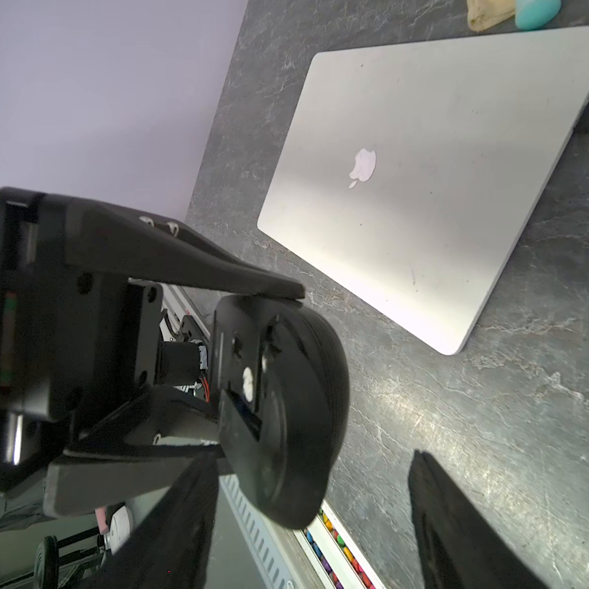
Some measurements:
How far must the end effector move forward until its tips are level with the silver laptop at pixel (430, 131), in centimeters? Close to 23.3 cm.
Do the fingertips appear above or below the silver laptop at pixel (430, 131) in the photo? In the photo, the fingertips are below the silver laptop at pixel (430, 131).
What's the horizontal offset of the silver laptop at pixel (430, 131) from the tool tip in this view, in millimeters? About 96 mm right.
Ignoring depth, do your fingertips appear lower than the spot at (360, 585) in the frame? No.
